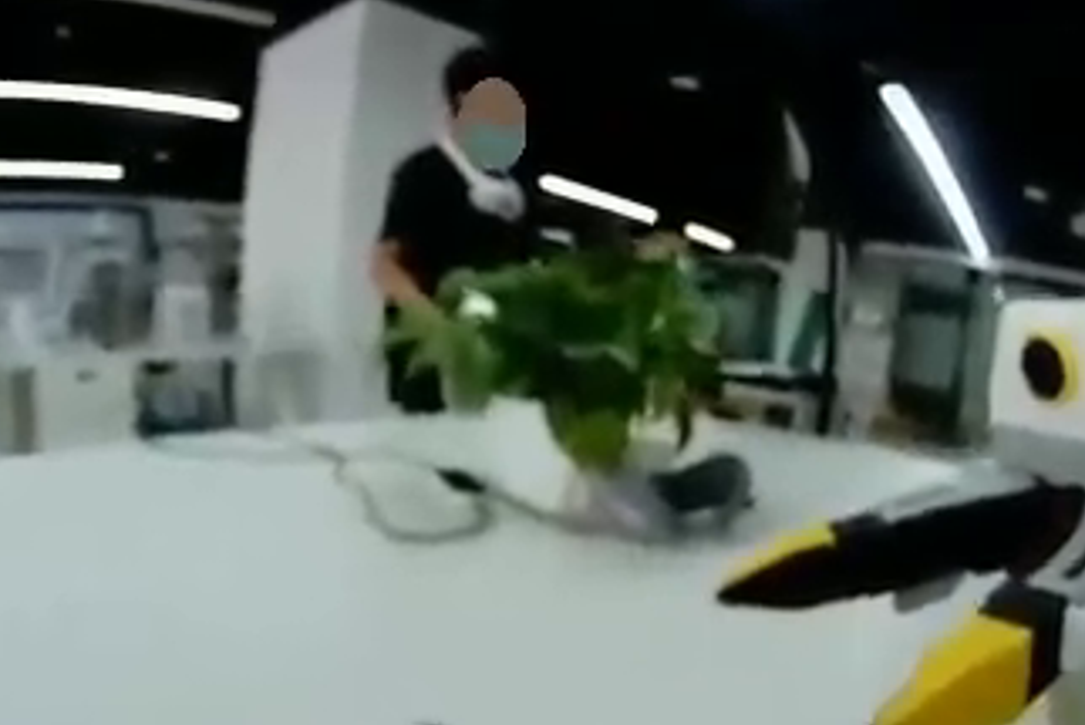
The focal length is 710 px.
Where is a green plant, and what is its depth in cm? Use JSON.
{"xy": [598, 335], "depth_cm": 71.0}
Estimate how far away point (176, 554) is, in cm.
60.8
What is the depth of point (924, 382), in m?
3.975
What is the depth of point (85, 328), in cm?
295.2
